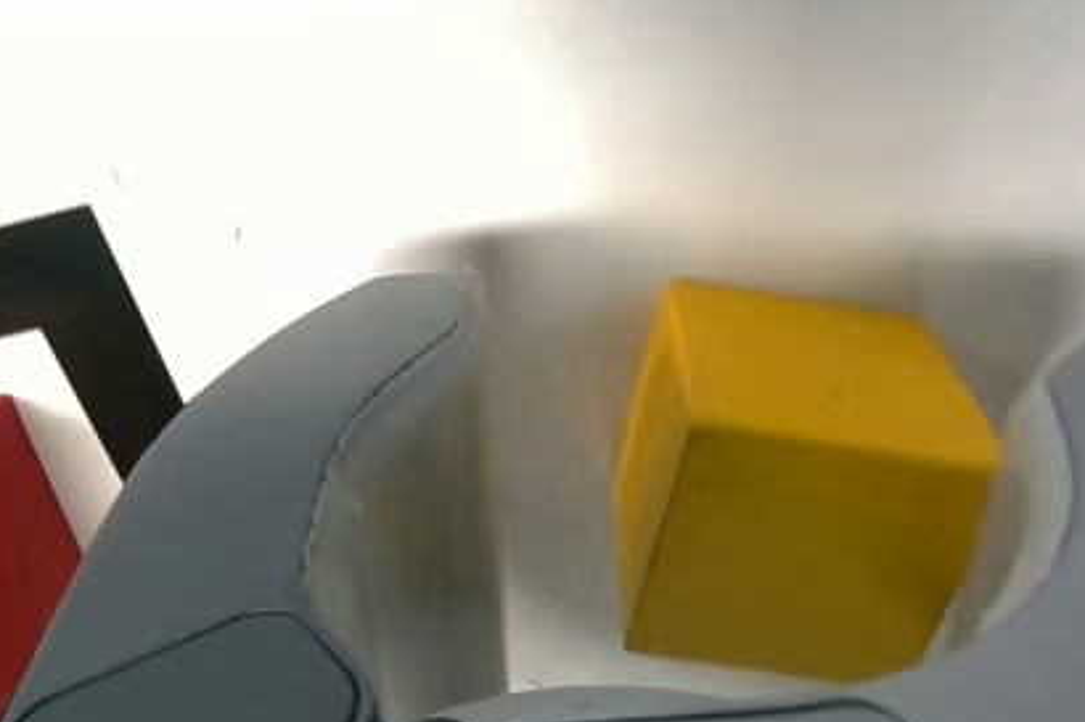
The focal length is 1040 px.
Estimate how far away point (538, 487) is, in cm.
17.9
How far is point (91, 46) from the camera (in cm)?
14.6
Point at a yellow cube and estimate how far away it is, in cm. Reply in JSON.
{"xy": [800, 495], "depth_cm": 12.2}
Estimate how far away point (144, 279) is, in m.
0.17
